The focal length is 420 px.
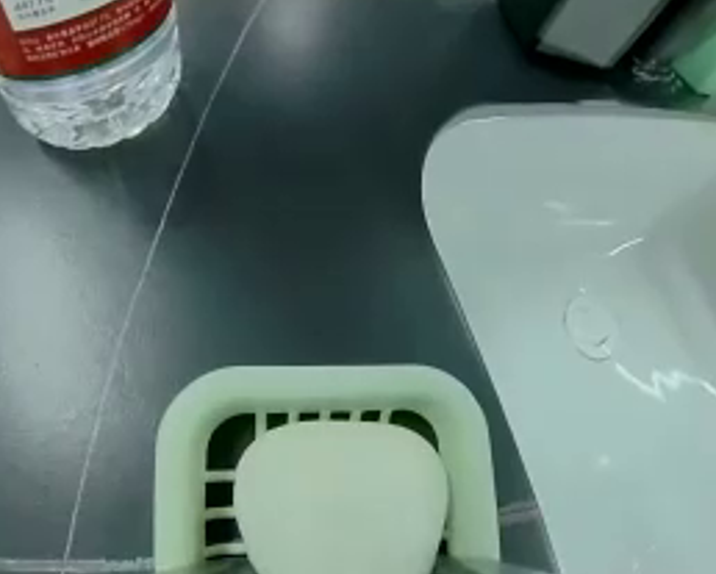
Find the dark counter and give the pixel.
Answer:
(151, 237)

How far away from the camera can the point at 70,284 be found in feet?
0.395

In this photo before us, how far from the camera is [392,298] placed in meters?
0.144

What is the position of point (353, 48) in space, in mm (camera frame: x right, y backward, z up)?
(-1, -187, 111)

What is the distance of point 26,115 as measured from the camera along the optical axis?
0.394 feet

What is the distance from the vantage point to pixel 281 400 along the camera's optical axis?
0.374ft

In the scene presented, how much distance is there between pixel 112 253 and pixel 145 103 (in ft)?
0.186

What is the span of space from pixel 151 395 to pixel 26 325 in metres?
0.049

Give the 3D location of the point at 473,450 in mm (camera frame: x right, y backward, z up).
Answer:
(35, -118, -49)

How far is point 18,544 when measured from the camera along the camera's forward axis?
87mm

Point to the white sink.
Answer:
[650, 348]

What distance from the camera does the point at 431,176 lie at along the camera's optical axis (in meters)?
0.170

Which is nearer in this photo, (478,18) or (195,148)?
(195,148)

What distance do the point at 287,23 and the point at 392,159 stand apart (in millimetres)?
88

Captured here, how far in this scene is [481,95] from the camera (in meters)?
0.196

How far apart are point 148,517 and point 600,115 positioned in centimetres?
28.7

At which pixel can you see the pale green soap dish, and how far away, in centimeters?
[184,458], 10.7 centimeters

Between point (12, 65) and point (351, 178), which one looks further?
point (351, 178)

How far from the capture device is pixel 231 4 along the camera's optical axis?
184 millimetres

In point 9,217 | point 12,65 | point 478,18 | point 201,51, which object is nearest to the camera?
point 12,65
